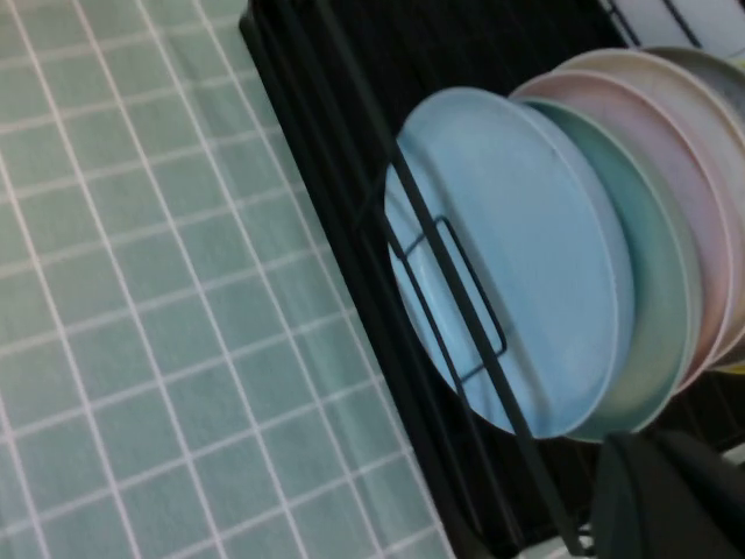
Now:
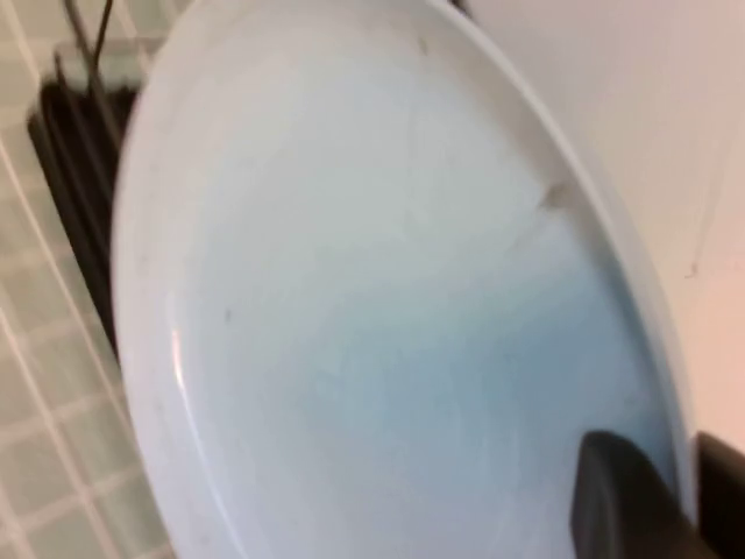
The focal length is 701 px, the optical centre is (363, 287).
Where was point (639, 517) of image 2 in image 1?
on the gripper
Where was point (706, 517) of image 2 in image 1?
on the gripper
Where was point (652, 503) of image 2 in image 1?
on the gripper
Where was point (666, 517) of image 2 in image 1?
on the gripper
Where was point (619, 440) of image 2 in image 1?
on the gripper
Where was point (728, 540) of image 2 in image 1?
on the gripper
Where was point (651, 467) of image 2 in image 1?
on the gripper
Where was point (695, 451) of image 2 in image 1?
on the gripper
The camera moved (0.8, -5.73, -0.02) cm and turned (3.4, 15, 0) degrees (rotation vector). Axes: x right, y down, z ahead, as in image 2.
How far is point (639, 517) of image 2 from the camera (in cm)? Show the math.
Match in image 1: it moves with the camera, so can't triangulate
Depth by eye ≈ 8.5 cm
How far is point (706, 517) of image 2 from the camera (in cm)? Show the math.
Match in image 1: it moves with the camera, so can't triangulate
Depth by eye ≈ 10.1 cm
